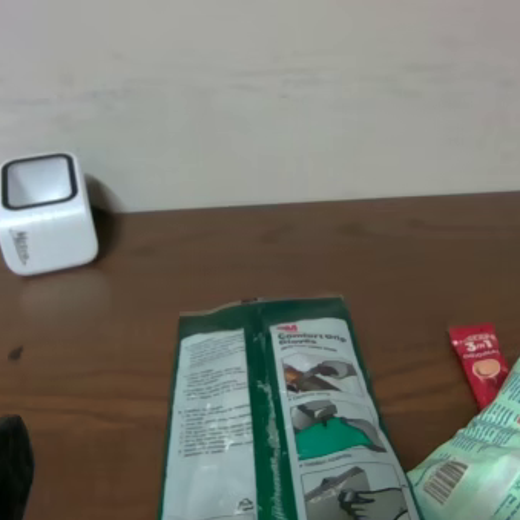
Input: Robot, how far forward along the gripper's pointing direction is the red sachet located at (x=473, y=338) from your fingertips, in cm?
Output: 24.0 cm
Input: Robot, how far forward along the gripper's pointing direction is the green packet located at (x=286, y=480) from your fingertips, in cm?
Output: 11.9 cm
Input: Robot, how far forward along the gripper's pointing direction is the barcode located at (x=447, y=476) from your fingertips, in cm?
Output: 12.1 cm
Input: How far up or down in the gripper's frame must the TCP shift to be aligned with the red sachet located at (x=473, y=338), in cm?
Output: 12.2 cm down
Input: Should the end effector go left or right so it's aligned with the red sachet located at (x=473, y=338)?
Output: Right
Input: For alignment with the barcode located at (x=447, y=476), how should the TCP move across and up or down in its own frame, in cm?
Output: 9.0 cm right, then 13.3 cm down
